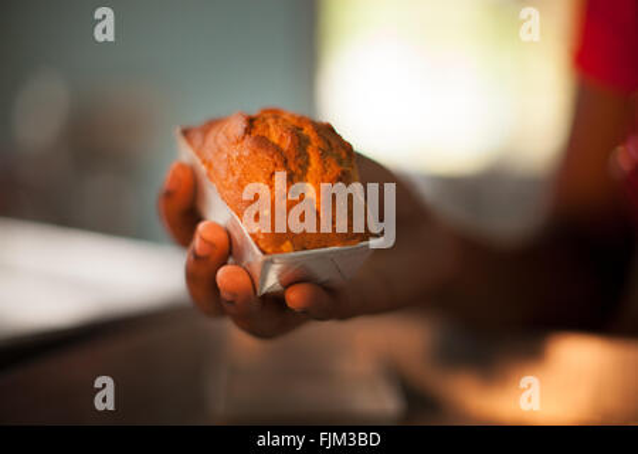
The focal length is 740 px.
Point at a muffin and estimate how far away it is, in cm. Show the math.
Location: (270, 155)
Endpoints: (203, 124), (367, 233)
Size in the image = sqrt((367 - 203)^2 + (233 - 124)^2) = 197 px
True size ≈ 7.9 cm
Distance from the camera = focal length * true size / size in the image = 740 * 7.9 / 197 = 29.7 cm
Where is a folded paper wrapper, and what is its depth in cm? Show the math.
Location: (271, 264)
Endpoints: (179, 152), (338, 285)
Size in the image = sqrt((338 - 179)^2 + (285 - 152)^2) = 207 px
True size ≈ 8.1 cm
Distance from the camera = focal length * true size / size in the image = 740 * 8.1 / 207 = 29.0 cm
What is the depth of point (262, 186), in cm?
29.0
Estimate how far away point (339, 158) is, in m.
0.294
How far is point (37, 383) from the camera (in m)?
0.388
